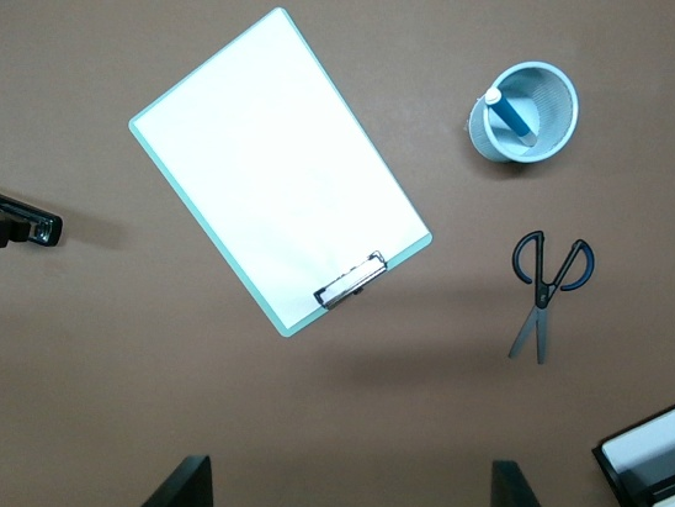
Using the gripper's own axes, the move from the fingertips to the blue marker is 11.1 centimeters right, 20.7 centimeters up and 28.9 centimeters forward.
